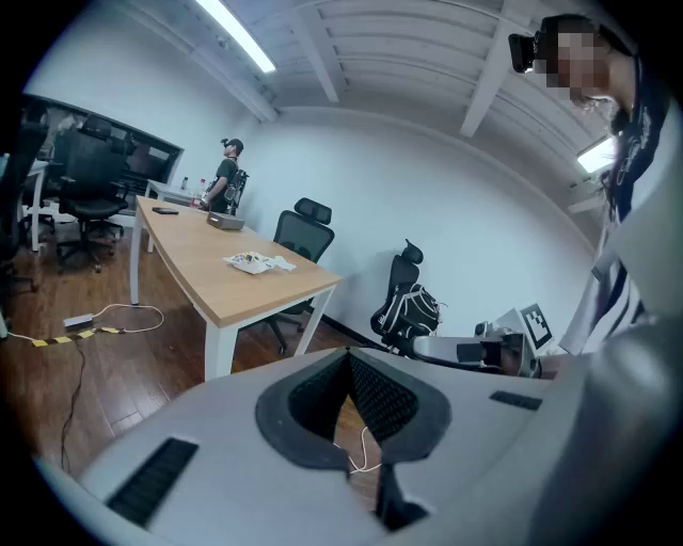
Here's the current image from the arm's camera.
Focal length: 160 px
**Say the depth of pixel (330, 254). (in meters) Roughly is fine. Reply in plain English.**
From the viewpoint of this photo, pixel (330, 254) is 1.88m away.

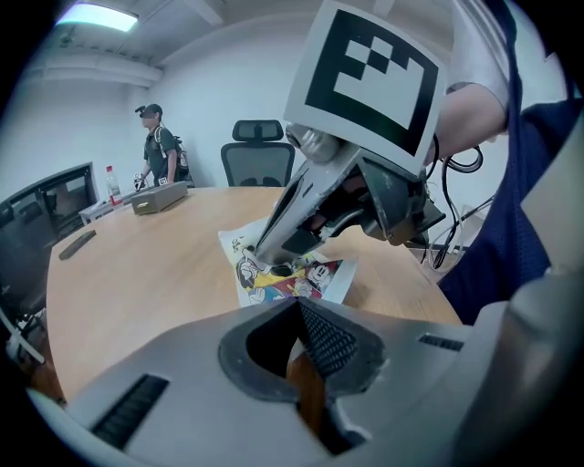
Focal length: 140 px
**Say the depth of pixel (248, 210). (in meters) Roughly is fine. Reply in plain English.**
From the viewpoint of this photo, pixel (248, 210) is 0.36m away.

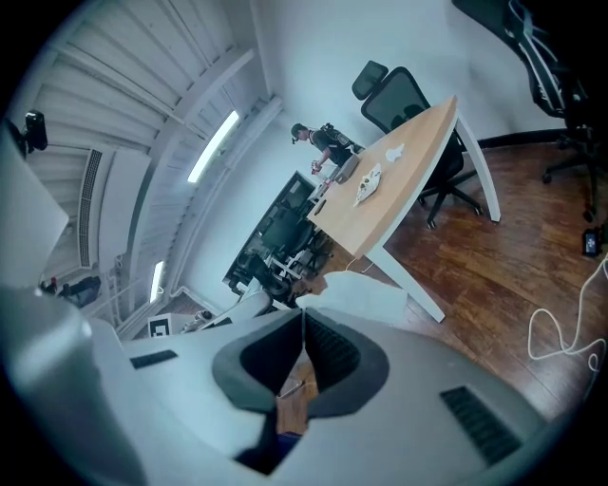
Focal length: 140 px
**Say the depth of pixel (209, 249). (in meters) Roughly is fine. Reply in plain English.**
From the viewpoint of this photo, pixel (209, 249) is 3.37m away.

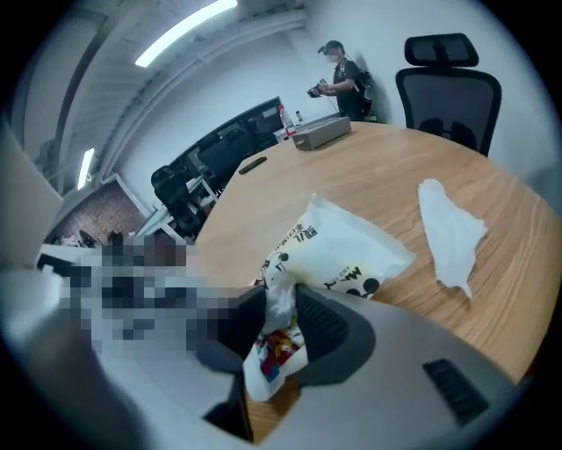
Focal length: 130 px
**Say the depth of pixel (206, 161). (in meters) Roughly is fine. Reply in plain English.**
From the viewpoint of this photo, pixel (206, 161) is 1.67m away.

